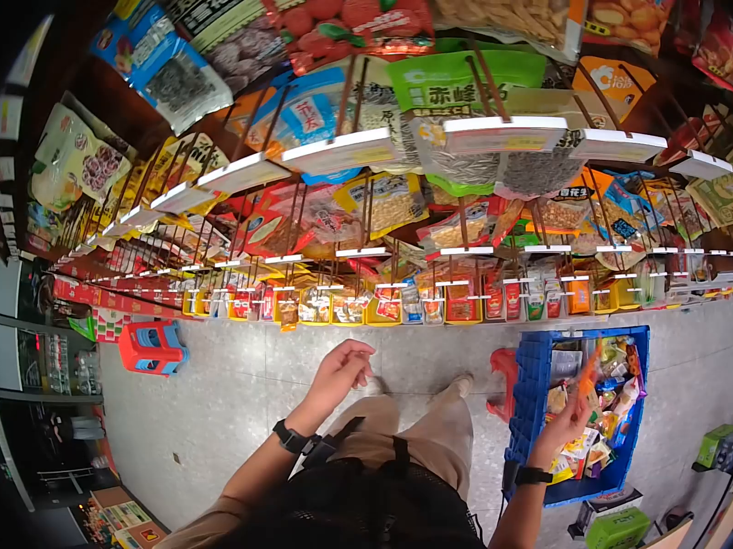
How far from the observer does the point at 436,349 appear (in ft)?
4.710

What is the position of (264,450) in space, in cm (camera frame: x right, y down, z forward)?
(-16.7, 27.3, 36.1)

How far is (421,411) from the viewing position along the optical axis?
1.447 m

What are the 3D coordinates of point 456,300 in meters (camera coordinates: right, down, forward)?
(0.425, 0.122, 1.285)

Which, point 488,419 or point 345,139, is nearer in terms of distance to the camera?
point 345,139

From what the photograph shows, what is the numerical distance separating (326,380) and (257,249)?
1.499 feet

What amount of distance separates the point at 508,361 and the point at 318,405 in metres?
1.137

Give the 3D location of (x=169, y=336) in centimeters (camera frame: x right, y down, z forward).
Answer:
(-171.2, 51.6, 195.5)

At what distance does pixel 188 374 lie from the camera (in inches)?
81.09

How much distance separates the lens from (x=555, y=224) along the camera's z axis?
57.8 cm

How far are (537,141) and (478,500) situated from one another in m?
1.868

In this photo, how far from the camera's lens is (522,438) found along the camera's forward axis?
2.183 feet

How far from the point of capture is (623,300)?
97.5 centimetres

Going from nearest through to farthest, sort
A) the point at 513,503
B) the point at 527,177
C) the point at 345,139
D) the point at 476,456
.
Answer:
the point at 345,139 < the point at 527,177 < the point at 513,503 < the point at 476,456

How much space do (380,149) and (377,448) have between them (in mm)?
535

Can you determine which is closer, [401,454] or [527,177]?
[527,177]

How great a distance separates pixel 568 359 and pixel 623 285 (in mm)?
700

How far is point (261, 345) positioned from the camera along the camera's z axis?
72.01 inches

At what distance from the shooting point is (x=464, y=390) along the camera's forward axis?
4.383 ft

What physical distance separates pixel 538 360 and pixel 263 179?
80.1 cm

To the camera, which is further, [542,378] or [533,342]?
[533,342]

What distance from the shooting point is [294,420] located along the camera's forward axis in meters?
0.375

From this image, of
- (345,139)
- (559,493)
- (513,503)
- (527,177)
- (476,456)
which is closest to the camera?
(345,139)
